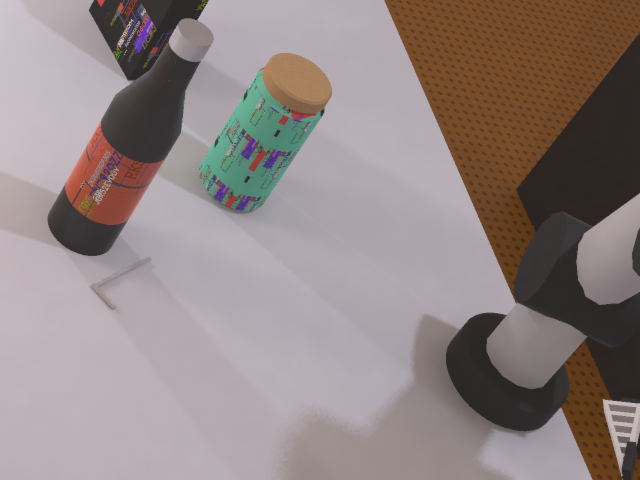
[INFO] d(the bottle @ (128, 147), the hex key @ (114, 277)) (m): 0.13
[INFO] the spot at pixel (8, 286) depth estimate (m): 1.48
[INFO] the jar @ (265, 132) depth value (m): 1.61
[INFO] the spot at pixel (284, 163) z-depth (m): 1.64
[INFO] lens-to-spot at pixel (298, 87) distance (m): 1.60
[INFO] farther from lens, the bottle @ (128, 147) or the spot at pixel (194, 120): spot at pixel (194, 120)
